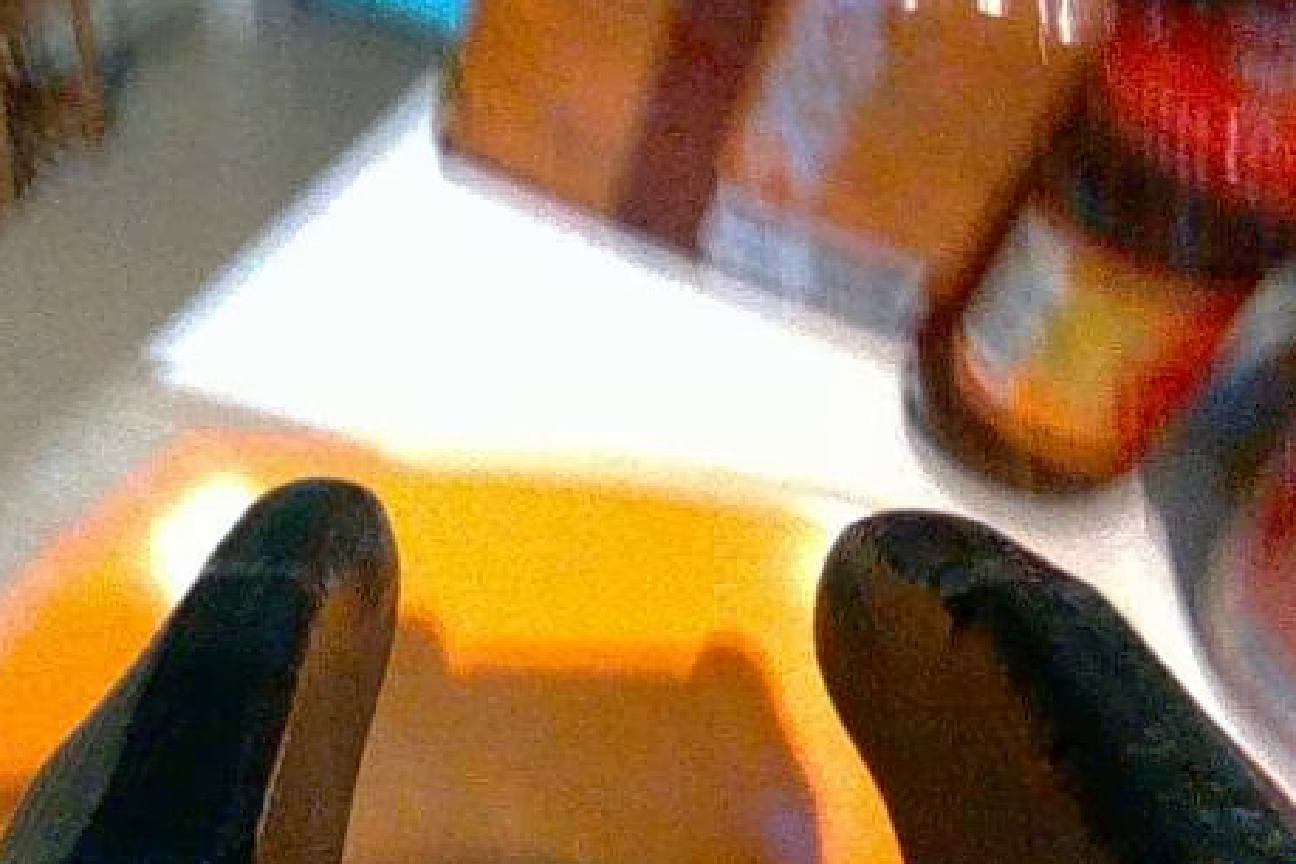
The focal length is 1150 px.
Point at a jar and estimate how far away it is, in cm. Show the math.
Pixel: (1204, 168)
Endpoints: (1031, 194), (1229, 328)
Size in pixels = sqrt((1229 - 1031)^2 + (328 - 194)^2) = 239 px
True size: about 5.1 cm
Depth = focal length * true size / size in pixels = 1150 * 5.1 / 239 = 24.5 cm
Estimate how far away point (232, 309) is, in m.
0.302
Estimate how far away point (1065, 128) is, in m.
0.254
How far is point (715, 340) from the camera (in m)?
0.328
